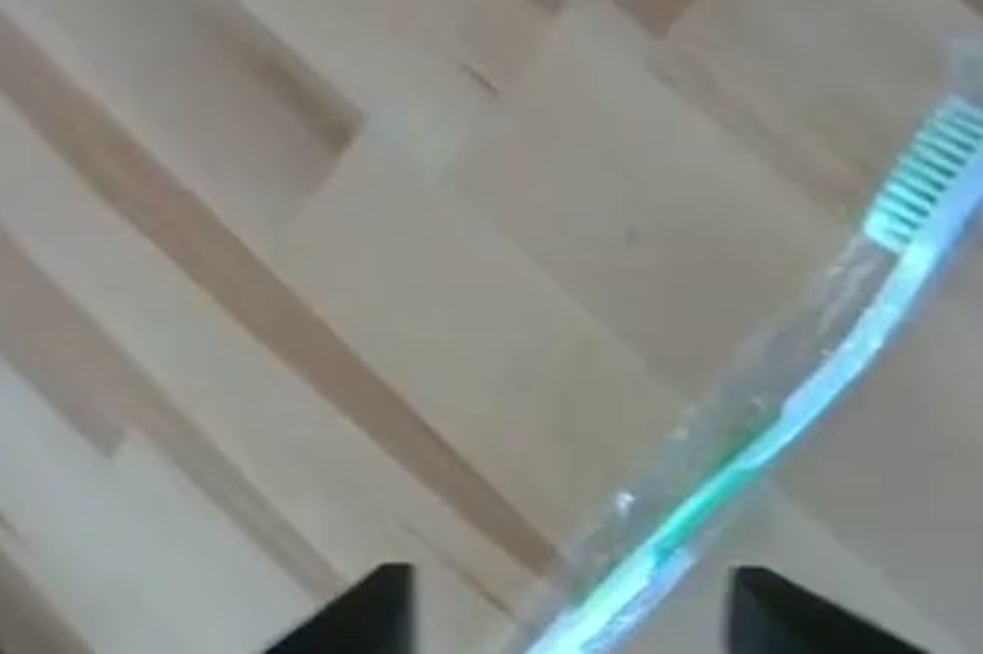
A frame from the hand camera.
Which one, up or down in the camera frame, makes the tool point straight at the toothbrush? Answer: Up.
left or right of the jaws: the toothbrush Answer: Going by the photo, right.
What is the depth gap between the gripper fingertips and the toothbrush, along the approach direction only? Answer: 84 millimeters ahead.
